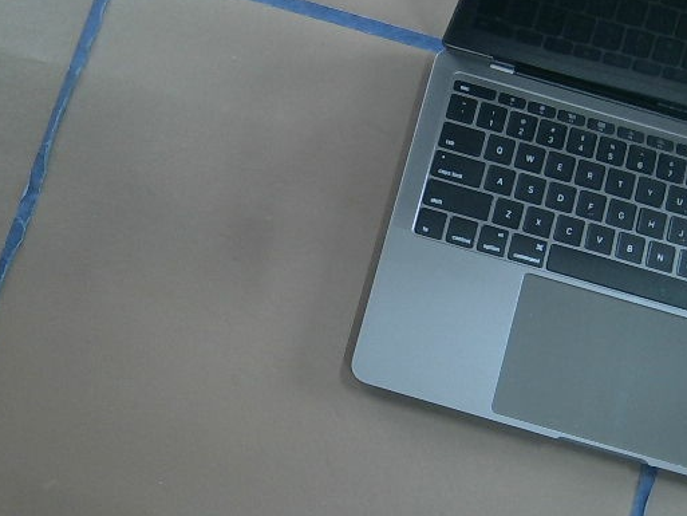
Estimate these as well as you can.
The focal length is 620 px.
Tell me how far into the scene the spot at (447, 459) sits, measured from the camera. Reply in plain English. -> I'd estimate 360 mm.
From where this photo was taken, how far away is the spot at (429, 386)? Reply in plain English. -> That's 362 mm.
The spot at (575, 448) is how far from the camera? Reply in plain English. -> The depth is 365 mm.
